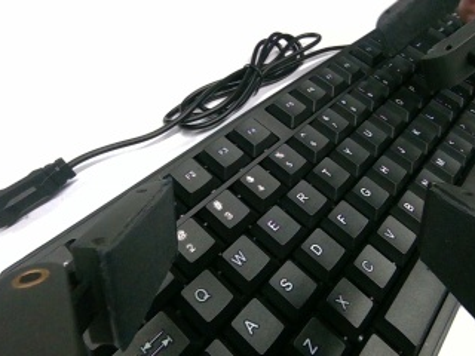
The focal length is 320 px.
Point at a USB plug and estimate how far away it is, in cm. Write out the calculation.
Location: (17, 199)
Edge pixels: (6, 189), (22, 216)
Span in the image = sqrt((22 - 6)**2 + (216 - 189)**2) = 31 px
Actual span ~ 1.3 cm
Depth = focal length * actual span / span in the image = 320 * 1.3 / 31 = 13.4 cm
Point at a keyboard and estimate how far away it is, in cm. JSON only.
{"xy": [299, 278], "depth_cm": 11.9}
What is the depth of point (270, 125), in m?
0.164
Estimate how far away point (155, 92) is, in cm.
19.2
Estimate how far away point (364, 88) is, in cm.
19.0
